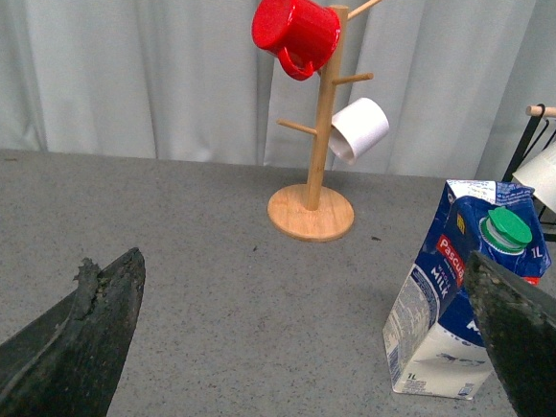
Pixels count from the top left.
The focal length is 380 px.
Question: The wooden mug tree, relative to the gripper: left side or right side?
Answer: right

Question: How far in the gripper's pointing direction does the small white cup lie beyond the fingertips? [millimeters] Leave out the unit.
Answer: 397

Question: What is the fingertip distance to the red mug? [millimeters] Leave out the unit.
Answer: 332

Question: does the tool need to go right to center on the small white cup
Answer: yes

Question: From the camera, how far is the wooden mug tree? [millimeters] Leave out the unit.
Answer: 499

